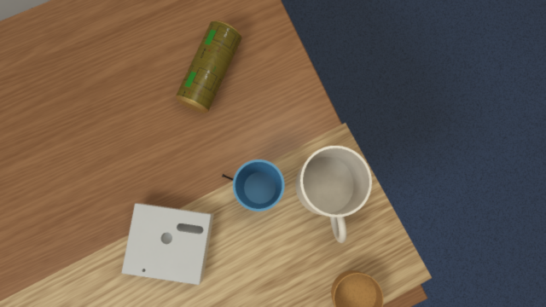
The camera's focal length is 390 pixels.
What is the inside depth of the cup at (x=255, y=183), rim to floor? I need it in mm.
72
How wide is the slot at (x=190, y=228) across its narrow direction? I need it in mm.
11
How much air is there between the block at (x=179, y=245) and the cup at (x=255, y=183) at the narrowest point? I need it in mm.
49
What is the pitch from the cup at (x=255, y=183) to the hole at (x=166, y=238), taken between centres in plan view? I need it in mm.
150
